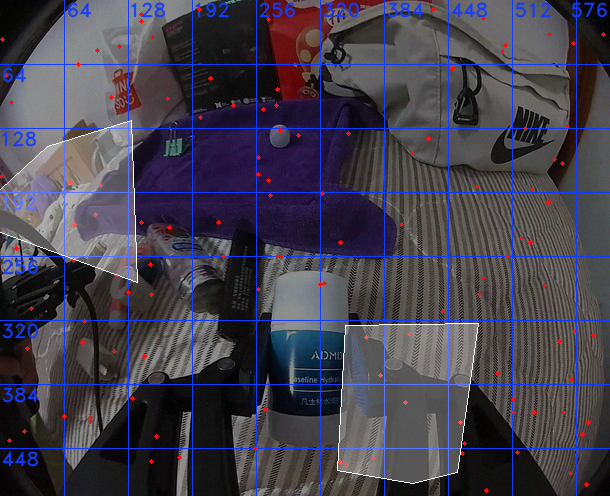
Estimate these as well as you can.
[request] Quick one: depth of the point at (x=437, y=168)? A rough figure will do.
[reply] 22 centimetres
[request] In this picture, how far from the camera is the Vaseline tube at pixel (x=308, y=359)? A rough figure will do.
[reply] 8 centimetres
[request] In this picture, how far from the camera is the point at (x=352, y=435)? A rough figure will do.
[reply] 10 centimetres
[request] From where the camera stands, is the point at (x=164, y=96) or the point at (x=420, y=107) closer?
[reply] The point at (x=420, y=107)
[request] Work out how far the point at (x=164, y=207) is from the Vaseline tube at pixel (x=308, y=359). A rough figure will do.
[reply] 17 centimetres
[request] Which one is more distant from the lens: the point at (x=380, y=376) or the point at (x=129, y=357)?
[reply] The point at (x=129, y=357)
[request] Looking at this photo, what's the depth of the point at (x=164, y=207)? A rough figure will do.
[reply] 17 centimetres
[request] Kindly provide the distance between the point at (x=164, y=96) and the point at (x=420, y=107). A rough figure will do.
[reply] 46 centimetres
